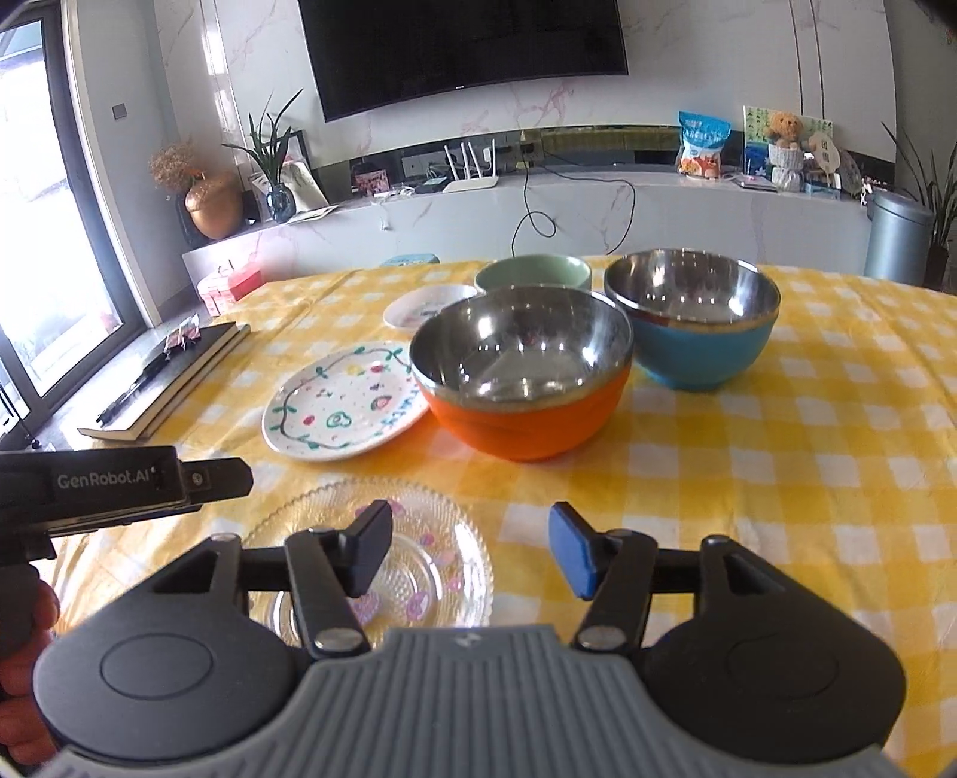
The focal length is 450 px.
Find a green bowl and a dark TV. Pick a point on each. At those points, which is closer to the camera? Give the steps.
Green bowl: at (530, 269), depth: about 41.4 cm
Dark TV: at (374, 52), depth: about 136.8 cm
Compare the depths: 41.4 < 136.8
Closer: green bowl
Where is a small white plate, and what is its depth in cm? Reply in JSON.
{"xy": [413, 309], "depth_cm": 48.0}
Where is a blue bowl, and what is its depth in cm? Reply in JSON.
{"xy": [699, 333], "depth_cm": 24.5}
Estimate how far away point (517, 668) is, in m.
0.050
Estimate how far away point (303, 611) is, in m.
0.062
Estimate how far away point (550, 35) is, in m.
1.189
